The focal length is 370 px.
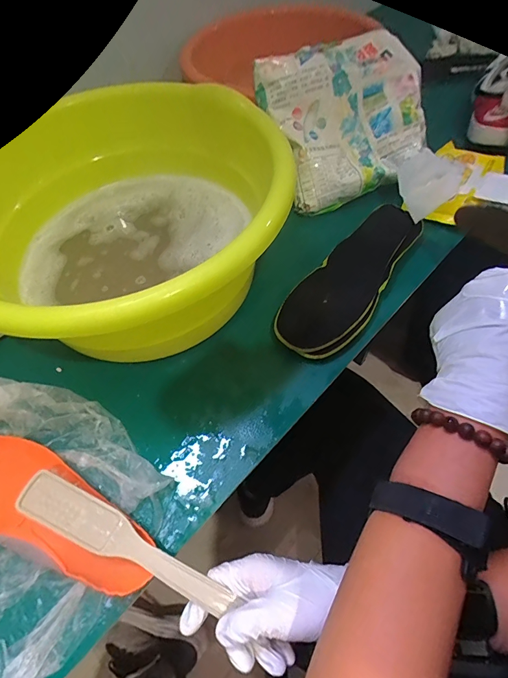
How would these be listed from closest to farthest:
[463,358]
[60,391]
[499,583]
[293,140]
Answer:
[463,358] → [499,583] → [60,391] → [293,140]

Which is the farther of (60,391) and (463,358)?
(60,391)

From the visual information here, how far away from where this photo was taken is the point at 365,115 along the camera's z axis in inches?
21.24

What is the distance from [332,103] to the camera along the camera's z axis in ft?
1.71

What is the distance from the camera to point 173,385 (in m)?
0.43

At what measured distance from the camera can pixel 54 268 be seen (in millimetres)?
478

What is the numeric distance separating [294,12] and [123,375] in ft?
2.20

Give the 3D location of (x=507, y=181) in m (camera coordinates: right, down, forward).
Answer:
(0.378, -0.234, 0.549)

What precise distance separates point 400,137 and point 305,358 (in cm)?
36.7

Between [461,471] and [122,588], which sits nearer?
[461,471]

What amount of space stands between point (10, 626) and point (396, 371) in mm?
1140

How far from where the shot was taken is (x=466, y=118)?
2.072 feet

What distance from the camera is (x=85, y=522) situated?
1.083 feet

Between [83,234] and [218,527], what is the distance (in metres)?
0.88

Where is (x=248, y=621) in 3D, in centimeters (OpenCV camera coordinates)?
(-0.4, 21.5, 28.1)

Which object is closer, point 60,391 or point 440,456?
point 440,456

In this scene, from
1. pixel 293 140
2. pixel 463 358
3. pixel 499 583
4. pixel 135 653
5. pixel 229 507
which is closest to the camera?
pixel 463 358

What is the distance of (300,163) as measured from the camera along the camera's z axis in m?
0.54

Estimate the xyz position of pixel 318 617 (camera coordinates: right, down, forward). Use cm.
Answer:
(4.8, 20.7, 27.4)

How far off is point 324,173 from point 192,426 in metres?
0.40

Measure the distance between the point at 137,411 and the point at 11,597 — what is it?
0.20 meters

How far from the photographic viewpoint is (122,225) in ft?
1.69

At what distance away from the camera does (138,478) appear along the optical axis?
1.220ft
